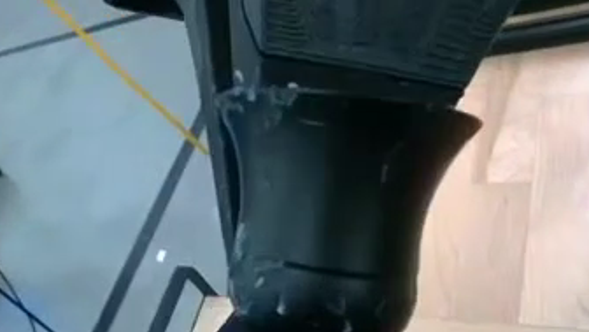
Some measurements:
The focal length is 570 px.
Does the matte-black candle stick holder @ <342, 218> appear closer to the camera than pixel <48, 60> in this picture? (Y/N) Y
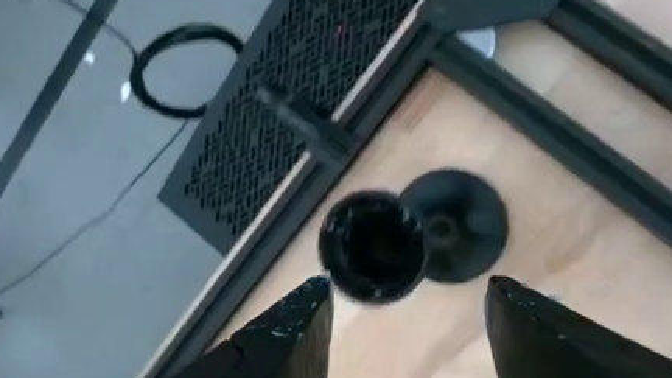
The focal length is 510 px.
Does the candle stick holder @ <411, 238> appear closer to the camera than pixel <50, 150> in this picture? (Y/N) Y
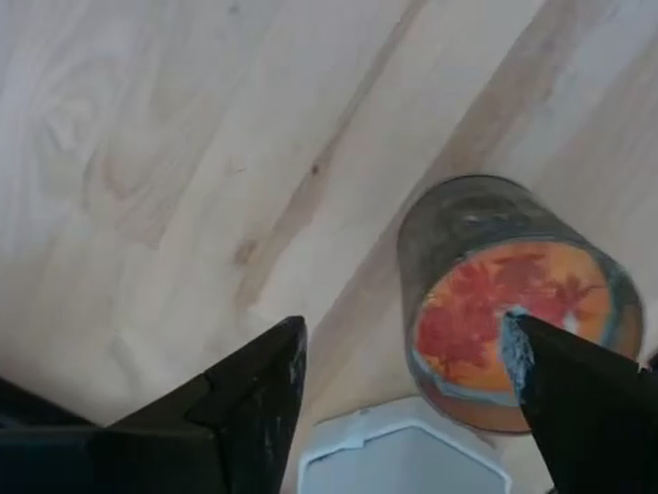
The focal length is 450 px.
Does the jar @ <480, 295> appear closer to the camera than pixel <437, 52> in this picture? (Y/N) Y
